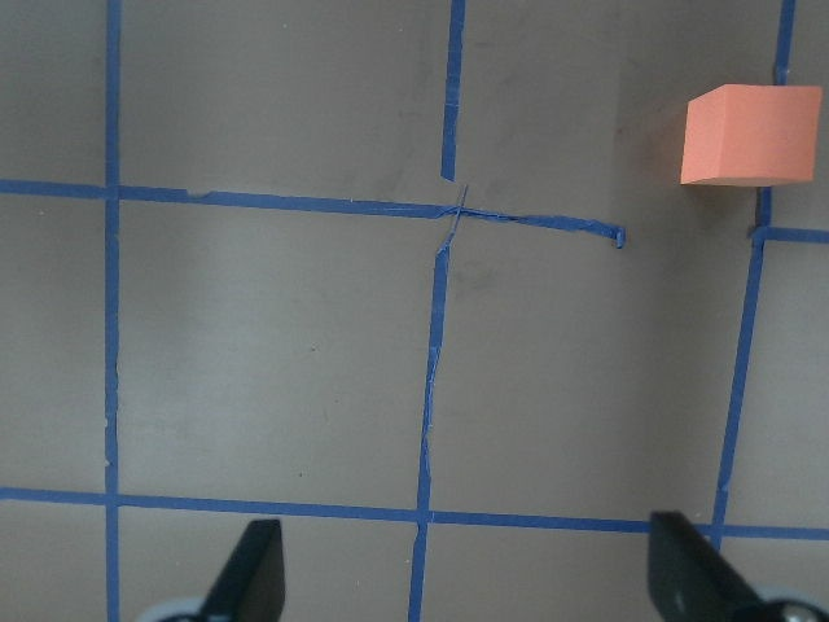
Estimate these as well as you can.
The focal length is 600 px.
(1) gripper pushed 50 centimeters where it points... still short of the orange block?
Solution: no
(2) Is the orange block located on the left relative to the gripper in this image?
Solution: no
